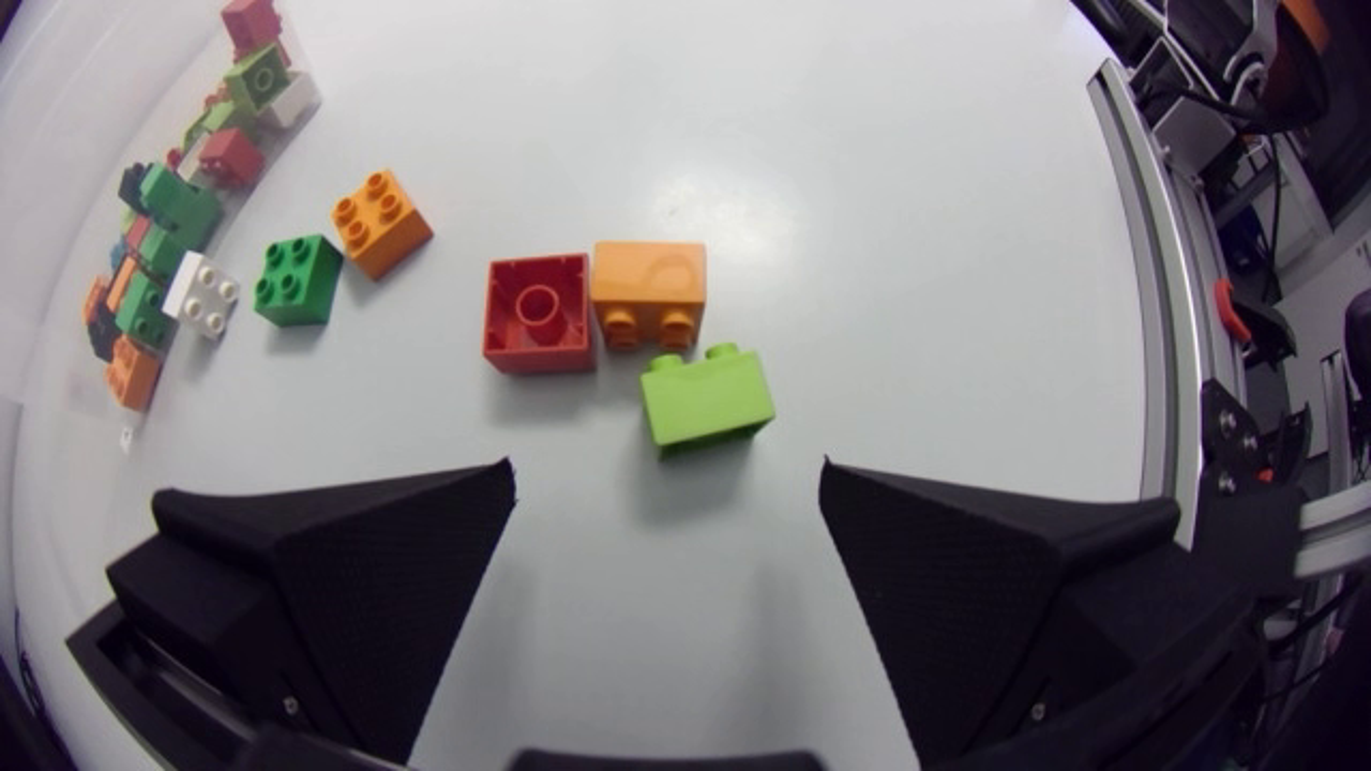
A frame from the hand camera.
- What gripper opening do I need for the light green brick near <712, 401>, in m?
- roughly 0.021 meters
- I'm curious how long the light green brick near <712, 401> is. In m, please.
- roughly 0.033 meters
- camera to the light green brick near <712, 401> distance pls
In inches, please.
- roughly 4.8 inches
